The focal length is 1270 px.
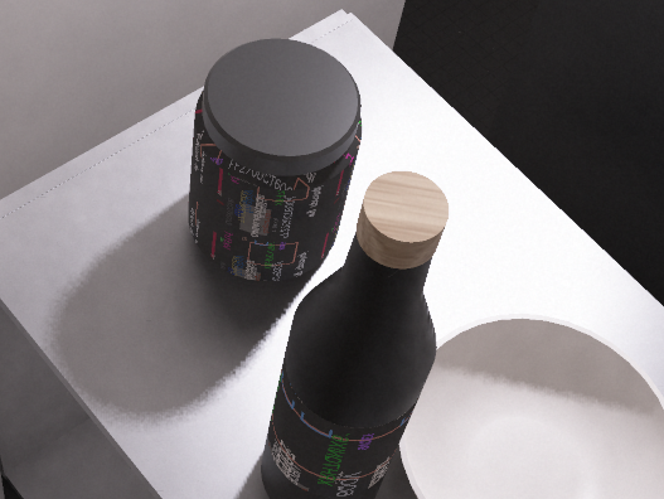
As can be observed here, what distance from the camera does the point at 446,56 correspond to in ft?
6.96

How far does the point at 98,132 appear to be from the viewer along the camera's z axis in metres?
0.97

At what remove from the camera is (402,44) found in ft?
6.96

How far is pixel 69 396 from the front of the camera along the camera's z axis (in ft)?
2.99

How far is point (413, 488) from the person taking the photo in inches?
23.23

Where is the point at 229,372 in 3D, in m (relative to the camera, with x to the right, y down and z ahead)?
(-0.053, 0.063, 0.652)

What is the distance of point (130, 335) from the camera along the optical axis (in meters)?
0.66

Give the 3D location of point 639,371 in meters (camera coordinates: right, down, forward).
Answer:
(0.155, 0.061, 0.642)

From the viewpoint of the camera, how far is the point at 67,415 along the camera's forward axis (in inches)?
36.73

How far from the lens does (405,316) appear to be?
18.70 inches

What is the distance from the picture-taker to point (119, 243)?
0.69m

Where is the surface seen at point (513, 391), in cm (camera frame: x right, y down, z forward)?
(9.4, 7.4, 66.1)
